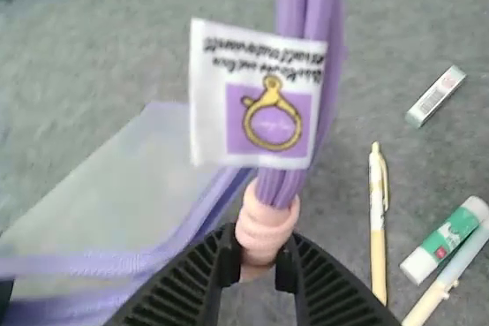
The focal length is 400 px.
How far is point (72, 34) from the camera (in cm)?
43.9
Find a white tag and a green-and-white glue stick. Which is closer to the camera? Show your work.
White tag: pixel (255, 80), depth: about 8.0 cm
Green-and-white glue stick: pixel (441, 243), depth: about 30.8 cm
Comparison: 8.0 < 30.8
Closer: white tag
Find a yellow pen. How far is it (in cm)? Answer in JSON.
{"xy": [379, 169], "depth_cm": 34.5}
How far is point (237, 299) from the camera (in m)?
0.330
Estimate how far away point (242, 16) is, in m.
0.420
